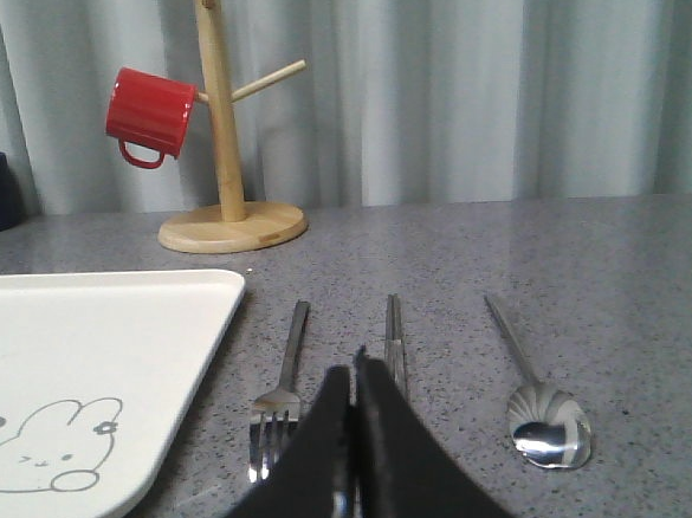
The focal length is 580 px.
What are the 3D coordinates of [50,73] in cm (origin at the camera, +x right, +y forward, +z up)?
(-33.0, 65.2, 20.7)

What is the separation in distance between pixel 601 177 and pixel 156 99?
0.487 m

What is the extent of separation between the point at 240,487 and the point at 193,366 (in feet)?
0.366

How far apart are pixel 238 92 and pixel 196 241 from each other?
151mm

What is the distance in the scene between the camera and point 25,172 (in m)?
0.692

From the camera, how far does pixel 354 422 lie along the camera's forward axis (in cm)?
9.1

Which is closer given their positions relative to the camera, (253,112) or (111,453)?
(111,453)

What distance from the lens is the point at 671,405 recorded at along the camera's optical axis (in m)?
0.298

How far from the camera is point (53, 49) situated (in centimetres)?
64.5

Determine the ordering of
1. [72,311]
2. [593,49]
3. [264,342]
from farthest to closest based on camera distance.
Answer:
1. [593,49]
2. [72,311]
3. [264,342]

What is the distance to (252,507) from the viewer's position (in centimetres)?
6.9

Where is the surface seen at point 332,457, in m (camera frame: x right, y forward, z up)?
(-0.002, 0.080, -0.027)

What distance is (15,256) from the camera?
1.848ft

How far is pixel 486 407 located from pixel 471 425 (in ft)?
0.058

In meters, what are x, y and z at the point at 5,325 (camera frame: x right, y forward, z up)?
(-0.239, 0.414, -0.047)

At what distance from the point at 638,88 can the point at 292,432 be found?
0.556 meters

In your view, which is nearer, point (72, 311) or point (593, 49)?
point (72, 311)

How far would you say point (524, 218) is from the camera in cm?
60.8

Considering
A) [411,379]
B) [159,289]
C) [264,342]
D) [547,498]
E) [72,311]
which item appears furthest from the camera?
[159,289]

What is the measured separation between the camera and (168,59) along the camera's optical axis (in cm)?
63.1

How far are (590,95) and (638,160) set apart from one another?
9.3 centimetres

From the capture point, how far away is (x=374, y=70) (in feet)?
2.050

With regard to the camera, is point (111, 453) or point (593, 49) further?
point (593, 49)
